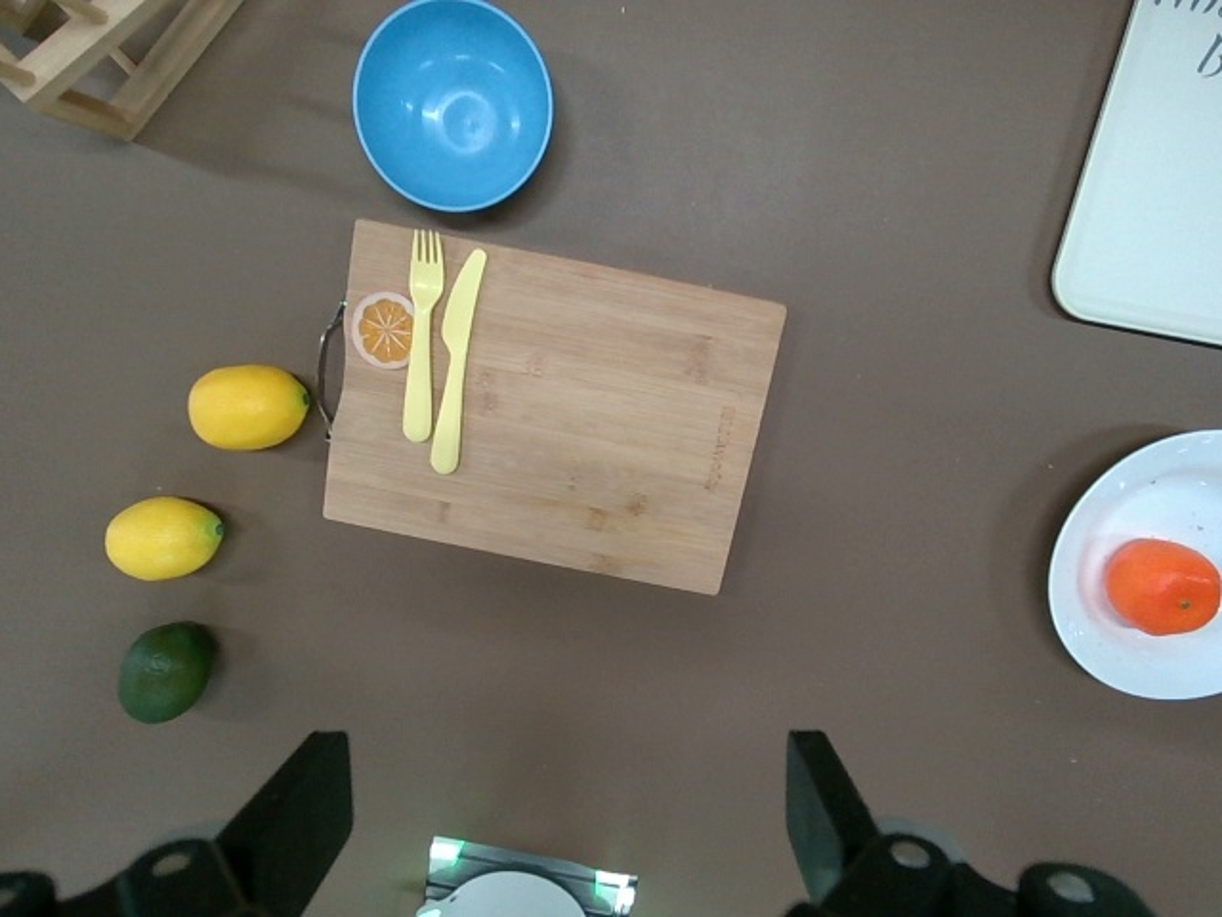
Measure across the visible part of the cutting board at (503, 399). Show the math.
Real size ~ 32.3 cm
Opposite edges: (345, 368), (753, 450)
Apparent size = sqrt((753 - 345)**2 + (450 - 368)**2) = 416 px
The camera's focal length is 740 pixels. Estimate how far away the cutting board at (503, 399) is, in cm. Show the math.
Distance = focal length * real size / apparent size = 740 * 32.3 / 416 = 57.5 cm
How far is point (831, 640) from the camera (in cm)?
62.4
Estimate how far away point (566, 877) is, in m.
0.681
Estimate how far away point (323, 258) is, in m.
0.567
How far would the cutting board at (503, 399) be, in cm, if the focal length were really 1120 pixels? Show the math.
Distance = focal length * real size / apparent size = 1120 * 32.3 / 416 = 87.0 cm
